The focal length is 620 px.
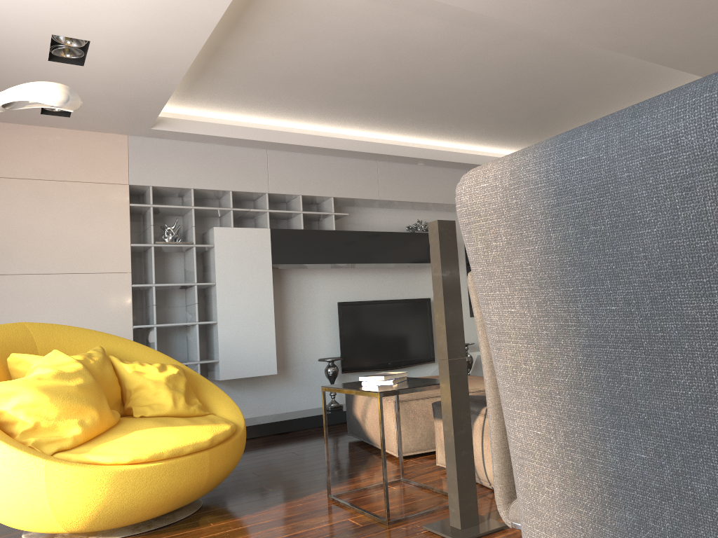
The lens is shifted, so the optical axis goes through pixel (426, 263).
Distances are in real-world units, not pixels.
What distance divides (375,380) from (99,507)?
1.25m

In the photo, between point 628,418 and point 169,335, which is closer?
point 628,418

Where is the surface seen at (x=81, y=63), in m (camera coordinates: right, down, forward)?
(-2.04, -1.18, 3.65)

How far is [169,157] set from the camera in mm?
5064

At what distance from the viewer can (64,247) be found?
4564mm

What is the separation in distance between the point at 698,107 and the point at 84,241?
5.11 metres

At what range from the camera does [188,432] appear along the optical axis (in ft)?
9.77

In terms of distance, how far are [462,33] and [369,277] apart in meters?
3.04

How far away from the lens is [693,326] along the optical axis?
343mm

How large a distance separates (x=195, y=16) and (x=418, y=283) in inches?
158

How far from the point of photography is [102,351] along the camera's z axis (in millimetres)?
3415

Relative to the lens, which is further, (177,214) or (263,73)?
(177,214)

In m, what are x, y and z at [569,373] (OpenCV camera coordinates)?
(0.10, 0.08, 0.43)

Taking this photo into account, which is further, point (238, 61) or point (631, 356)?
point (238, 61)

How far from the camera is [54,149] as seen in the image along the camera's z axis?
4605mm

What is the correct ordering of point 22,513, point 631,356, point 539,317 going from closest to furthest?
point 631,356
point 539,317
point 22,513

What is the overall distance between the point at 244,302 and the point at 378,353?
60.5 inches

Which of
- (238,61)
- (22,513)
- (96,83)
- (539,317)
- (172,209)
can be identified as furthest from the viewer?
(172,209)

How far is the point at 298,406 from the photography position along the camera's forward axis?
5816mm

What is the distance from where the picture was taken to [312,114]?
5.28 m

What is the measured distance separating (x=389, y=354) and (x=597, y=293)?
5.97 m

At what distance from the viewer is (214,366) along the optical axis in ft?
17.0

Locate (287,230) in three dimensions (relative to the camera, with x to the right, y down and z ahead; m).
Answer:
(-1.25, -0.30, 5.56)
